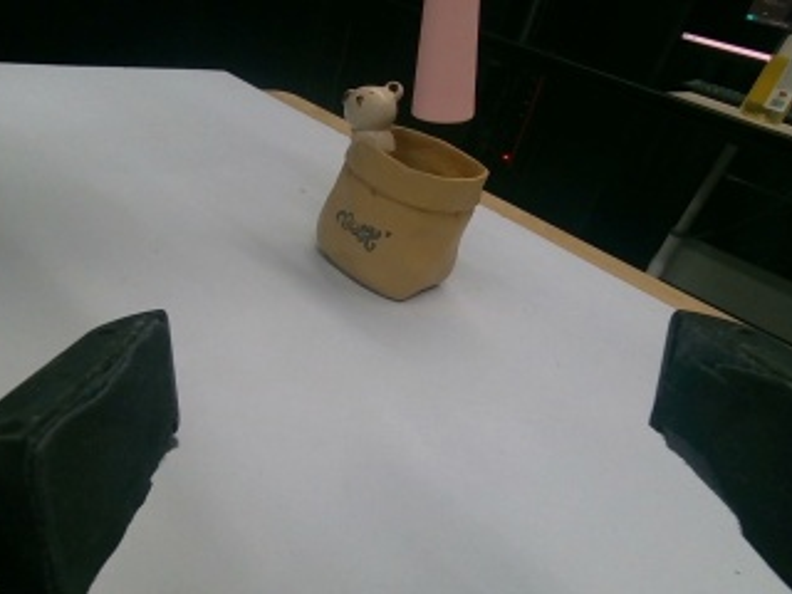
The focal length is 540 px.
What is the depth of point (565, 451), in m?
0.237
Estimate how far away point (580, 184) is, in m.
1.745
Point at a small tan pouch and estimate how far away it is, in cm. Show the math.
Position in the image: (402, 201)
Edges: (336, 183), (458, 238)
Span in pixels = √((458 − 336)² + (238 − 183)²) = 134 px
True span ≈ 7.4 cm
Depth = focal length × true span ÷ span in pixels = 540 × 7.4 ÷ 134 = 29.8 cm
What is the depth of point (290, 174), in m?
0.428
